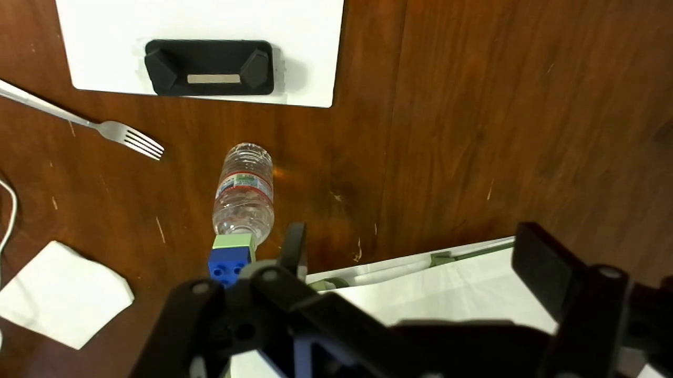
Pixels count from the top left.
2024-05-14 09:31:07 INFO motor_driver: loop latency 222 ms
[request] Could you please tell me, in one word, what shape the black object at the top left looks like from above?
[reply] Rectangular
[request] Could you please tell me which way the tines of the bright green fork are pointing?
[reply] The fork is silver; its tines point right.
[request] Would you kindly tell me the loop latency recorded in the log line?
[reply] 222 ms
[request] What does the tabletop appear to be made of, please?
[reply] The tabletop appears to be made of wood.
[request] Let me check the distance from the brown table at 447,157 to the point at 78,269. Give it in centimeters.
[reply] ~56.2 cm
